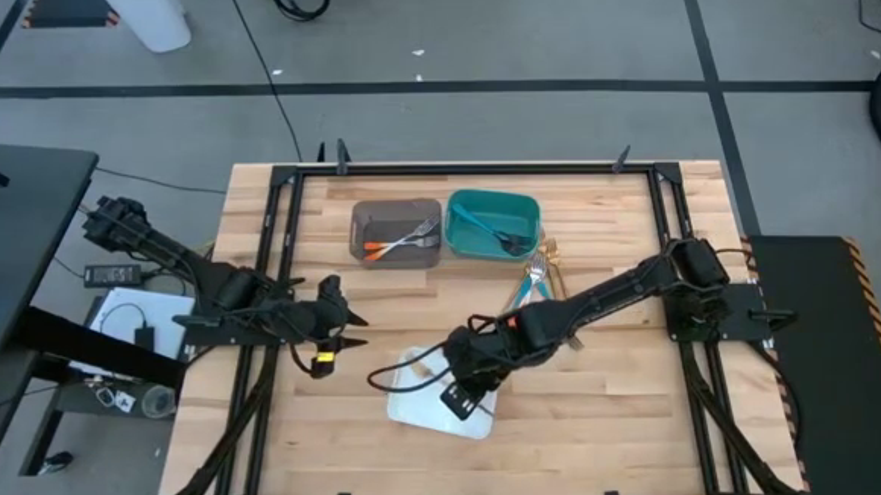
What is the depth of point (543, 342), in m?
0.68
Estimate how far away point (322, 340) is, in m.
0.84
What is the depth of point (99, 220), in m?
0.78
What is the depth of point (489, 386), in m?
0.80
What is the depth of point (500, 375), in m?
0.77
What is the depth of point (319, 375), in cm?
80.6
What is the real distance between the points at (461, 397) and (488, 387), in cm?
5.7
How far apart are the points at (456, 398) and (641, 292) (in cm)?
32.5
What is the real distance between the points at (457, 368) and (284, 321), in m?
0.27
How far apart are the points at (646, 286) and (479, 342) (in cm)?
24.3
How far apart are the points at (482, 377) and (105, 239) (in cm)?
63.1
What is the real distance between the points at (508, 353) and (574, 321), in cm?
10.8
